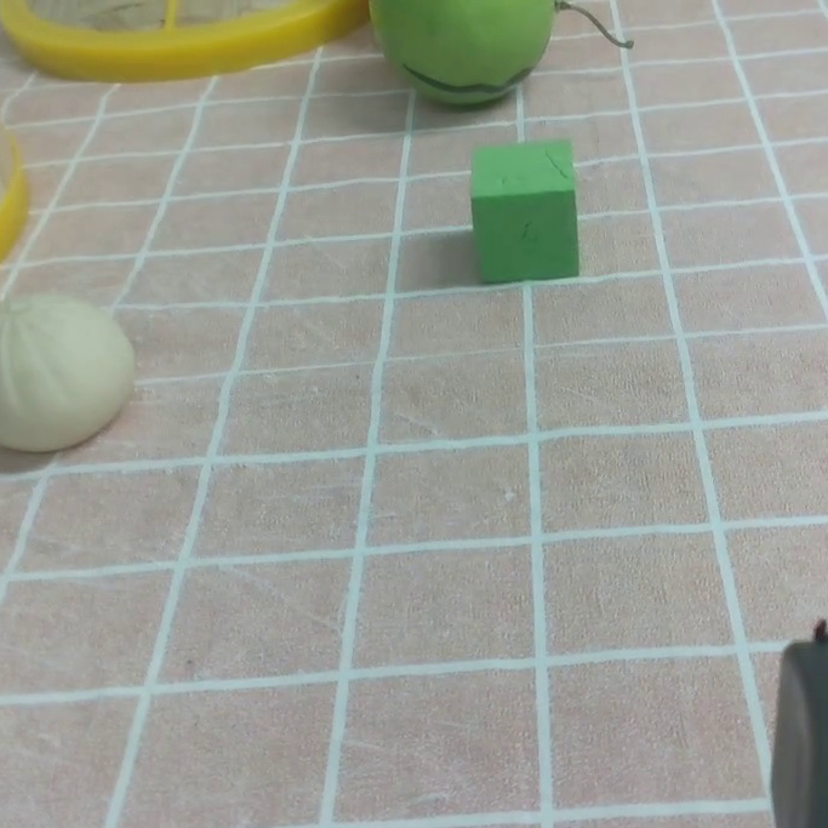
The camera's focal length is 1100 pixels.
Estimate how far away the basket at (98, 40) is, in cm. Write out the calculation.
Physical size ≈ 15.7 cm
Edges: (11, 41), (327, 41)
Size in the image = 327 - 11 = 316 px
Distance from the camera = focal length * physical size / size in the image = 1100 * 15.7 / 316 = 54.7 cm
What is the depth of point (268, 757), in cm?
25.5
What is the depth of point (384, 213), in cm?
42.1
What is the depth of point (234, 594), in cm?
29.1
